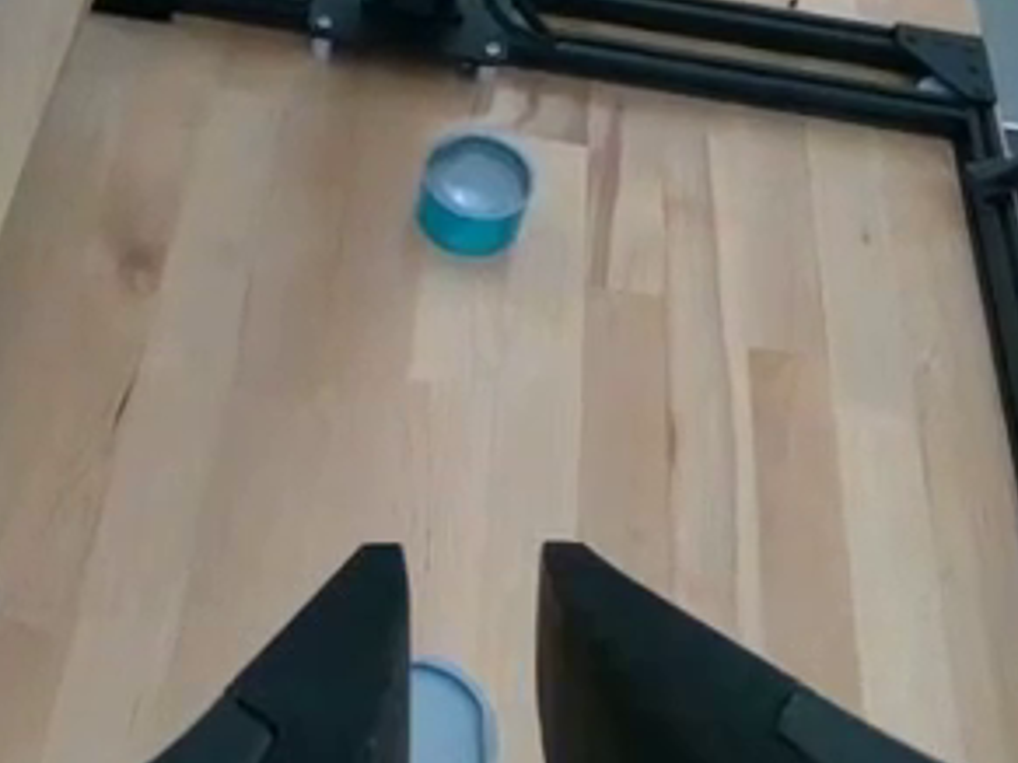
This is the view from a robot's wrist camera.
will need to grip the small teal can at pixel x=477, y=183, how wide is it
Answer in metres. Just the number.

0.062

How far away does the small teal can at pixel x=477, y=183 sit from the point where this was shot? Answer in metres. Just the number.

0.648

